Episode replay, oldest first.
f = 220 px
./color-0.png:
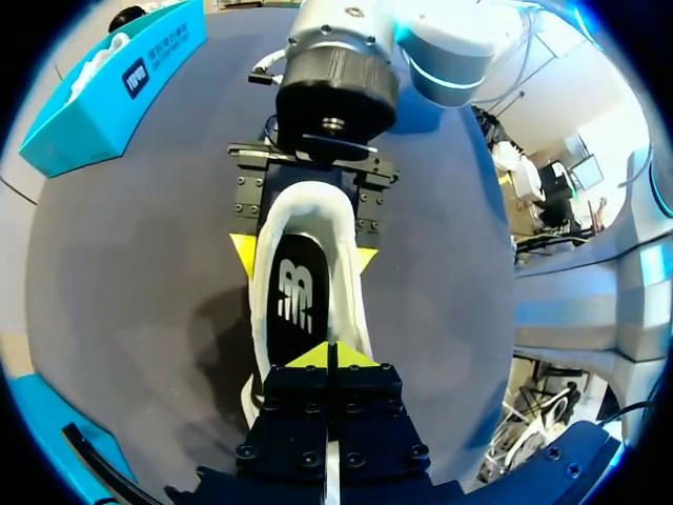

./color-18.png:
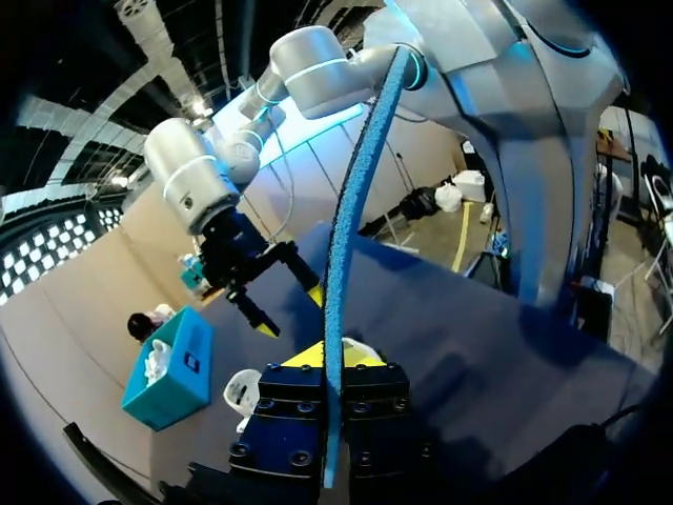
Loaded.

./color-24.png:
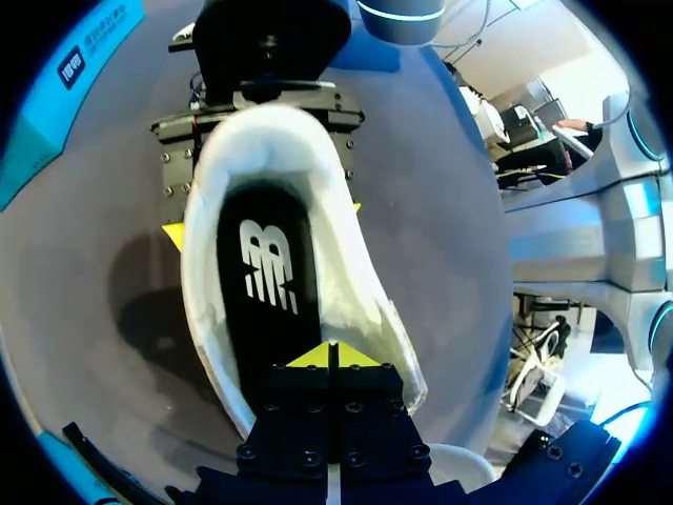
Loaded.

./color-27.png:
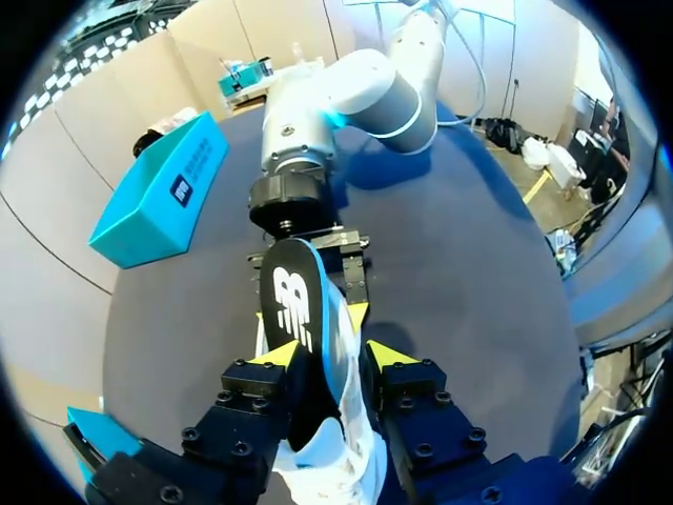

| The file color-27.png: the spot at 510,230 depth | 27 centimeters |
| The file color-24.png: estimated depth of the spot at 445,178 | 24 centimeters |
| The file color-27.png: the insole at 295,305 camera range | 14 centimeters |
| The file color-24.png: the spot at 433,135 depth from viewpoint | 24 centimeters |
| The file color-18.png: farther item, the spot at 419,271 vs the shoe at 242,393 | the spot at 419,271 |
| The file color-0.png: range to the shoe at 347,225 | 12 centimeters |
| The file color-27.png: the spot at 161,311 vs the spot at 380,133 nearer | the spot at 380,133 |
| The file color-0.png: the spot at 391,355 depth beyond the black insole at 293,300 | 5 centimeters |
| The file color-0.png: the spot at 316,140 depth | 14 centimeters |
